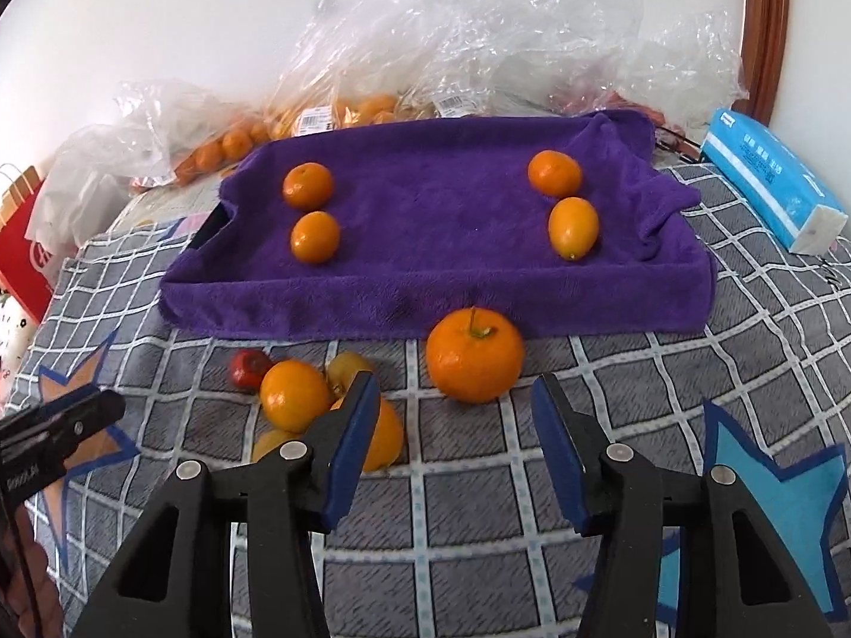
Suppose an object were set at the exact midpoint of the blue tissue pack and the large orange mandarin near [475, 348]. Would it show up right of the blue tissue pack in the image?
No.

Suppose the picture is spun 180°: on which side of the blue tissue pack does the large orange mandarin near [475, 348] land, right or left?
Right.

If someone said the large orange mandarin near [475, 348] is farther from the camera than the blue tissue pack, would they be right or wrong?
Wrong.

